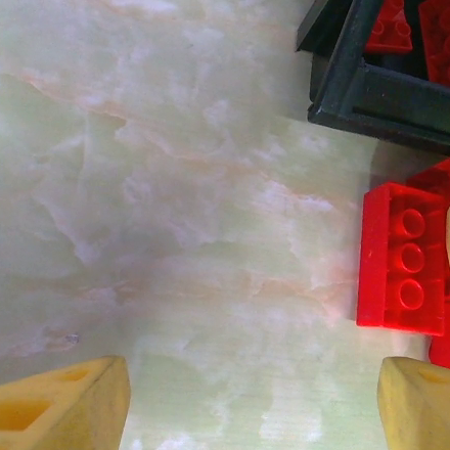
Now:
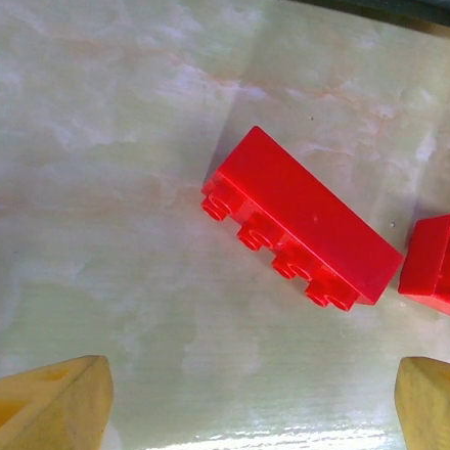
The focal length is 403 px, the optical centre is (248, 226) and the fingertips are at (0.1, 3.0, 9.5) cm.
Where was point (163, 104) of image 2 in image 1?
[254, 212]
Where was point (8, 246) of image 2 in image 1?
[134, 323]
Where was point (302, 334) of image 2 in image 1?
[354, 409]
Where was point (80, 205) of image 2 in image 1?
[189, 291]
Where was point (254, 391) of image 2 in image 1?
out of view
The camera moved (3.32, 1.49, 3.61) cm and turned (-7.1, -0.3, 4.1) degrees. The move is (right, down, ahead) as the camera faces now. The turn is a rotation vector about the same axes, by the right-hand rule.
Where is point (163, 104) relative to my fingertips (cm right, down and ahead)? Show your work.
In image 1: (254, 212)
Lens distortion: small
Corrected for the turn = (254, 212) rotated by (7.1, 0.3, -4.1) degrees = (253, 161)
Shift in x = 253 - 163 = 90 px
Pixels from centre = 253 - 248 = 5 px
Depth = (focal length * move right - pixels from centre * move ahead) / shift = (403 * 3.32 - 5 * 3.61) / 90 = (1337.96 - 18.05) / 90 = 1319.91 / 90 = 14.7 cm
Right of the camera = (x - centre x) * depth / focal length = (163 - 248) * 14.7 / 403 = -3.1 cm
Down from the camera = (y - centre y) * depth / focal length = (104 - 226) * 14.7 / 403 = -4.5 cm
From the fingertips = (right, down, depth) - fingertips = (-3.1, -4.5, 14.7) - (0.1, 3.0, 9.5) = (-3.2, -7.5, 5.2) cm
Between the fingers? no
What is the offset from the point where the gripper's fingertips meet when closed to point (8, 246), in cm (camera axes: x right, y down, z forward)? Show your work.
In image 1: (134, 323)
Lens distortion: small
Corrected for the turn = (134, 323) rotated by (7.1, 0.3, -4.1) degrees = (144, 279)
Shift in x = 144 - 8 = 136 px
Pixels from centre = 144 - 248 = -104 px
Depth = (focal length * move right - pixels from centre * move ahead) / shift = (403 * 3.32 - (-104) * 3.61) / 136 = (1337.96 - (-375.44)) / 136 = 1713.4 / 136 = 12.6 cm
Right of the camera = (x - centre x) * depth / focal length = (8 - 248) * 12.6 / 403 = -7.5 cm
Down from the camera = (y - centre y) * depth / focal length = (246 - 226) * 12.6 / 403 = 0.6 cm
From the fingertips = (right, down, depth) - fingertips = (-7.5, 0.6, 12.6) - (0.1, 3.0, 9.5) = (-7.6, -2.4, 3.1) cm
Between the fingers? no
